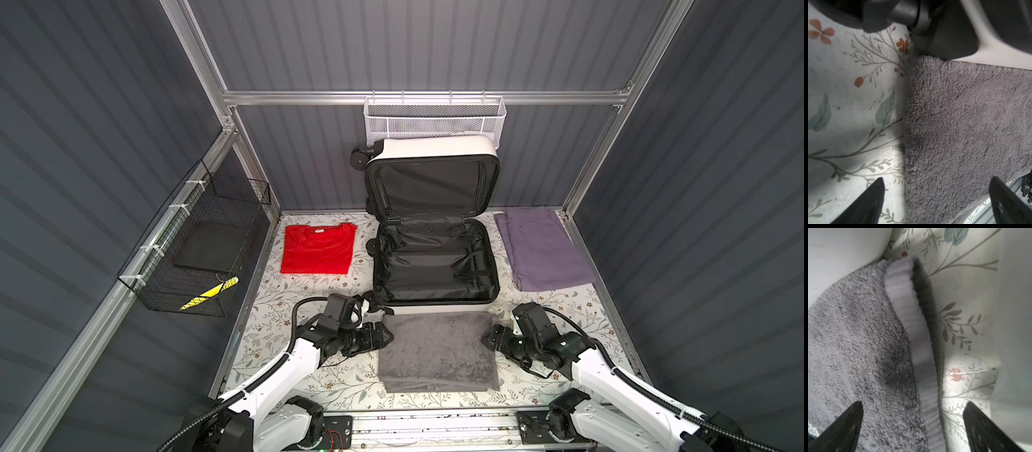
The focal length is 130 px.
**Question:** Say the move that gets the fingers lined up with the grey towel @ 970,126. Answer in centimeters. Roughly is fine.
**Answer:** right: 4; up: 1

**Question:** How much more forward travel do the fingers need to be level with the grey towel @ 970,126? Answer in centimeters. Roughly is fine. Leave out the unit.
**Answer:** 6

